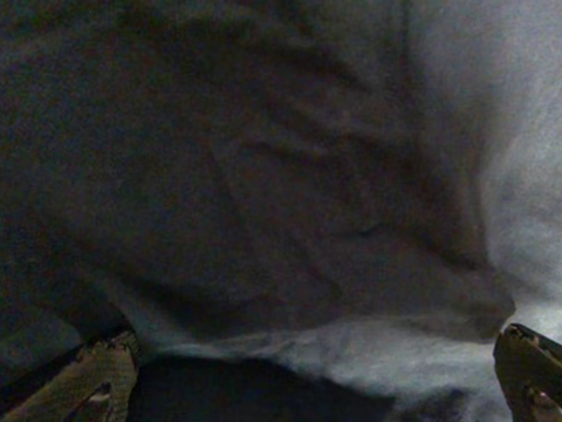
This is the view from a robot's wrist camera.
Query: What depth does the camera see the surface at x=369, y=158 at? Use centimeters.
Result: Measured from the camera, the surface at x=369, y=158 is 11.1 centimeters away.
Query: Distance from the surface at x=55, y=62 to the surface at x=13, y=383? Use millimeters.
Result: The direct distance between the surface at x=13, y=383 and the surface at x=55, y=62 works out to 64 millimeters.
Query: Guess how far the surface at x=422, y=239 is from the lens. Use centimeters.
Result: Along the camera's viewing axis, the surface at x=422, y=239 is 12.3 centimeters out.
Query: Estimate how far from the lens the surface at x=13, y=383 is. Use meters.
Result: Along the camera's viewing axis, the surface at x=13, y=383 is 0.069 meters out.
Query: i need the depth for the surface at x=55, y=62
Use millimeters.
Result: The surface at x=55, y=62 lies at roughly 86 millimeters from the camera.
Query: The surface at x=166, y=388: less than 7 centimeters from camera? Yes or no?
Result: no
